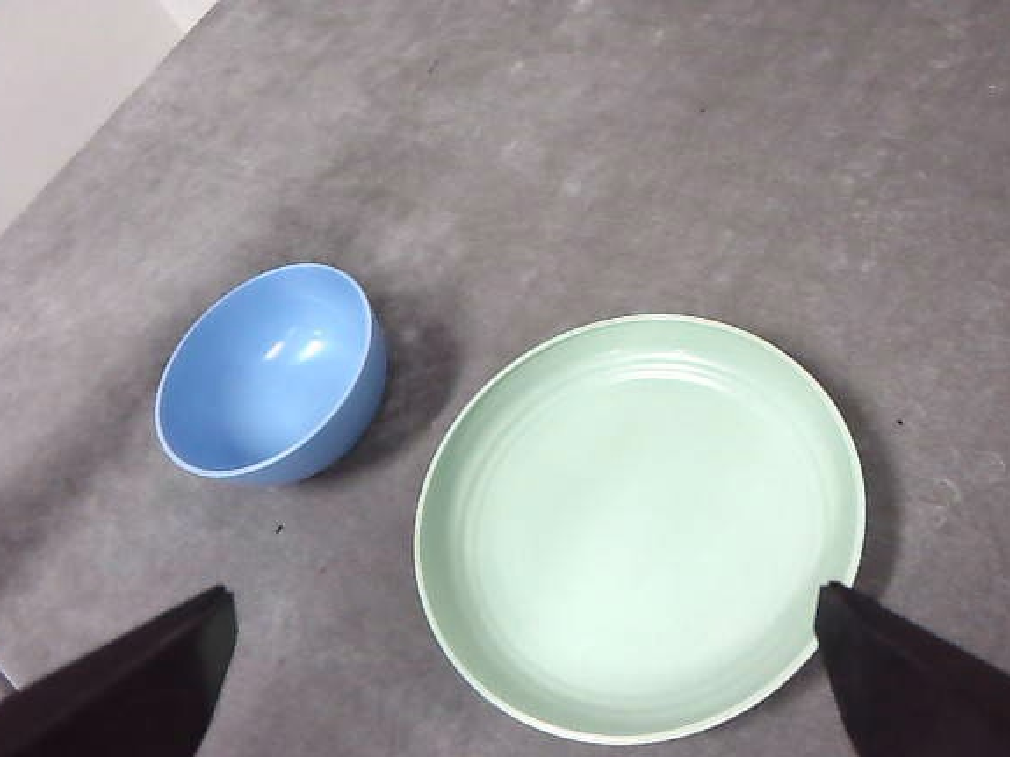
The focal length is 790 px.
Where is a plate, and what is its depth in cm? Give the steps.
Pixel: (638, 524)
Edge pixels: (527, 723), (748, 334)
Size in pixels = sqrt((748 - 527)^2 + (723 - 334)^2) = 447 px
Actual size ≈ 19.8 cm
Distance = focal length * actual size / size in pixels = 790 * 19.8 / 447 = 35.0 cm
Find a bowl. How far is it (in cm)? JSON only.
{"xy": [274, 373], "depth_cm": 49.1}
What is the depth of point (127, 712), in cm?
9.5
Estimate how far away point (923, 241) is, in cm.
39.1
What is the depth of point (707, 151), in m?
0.471
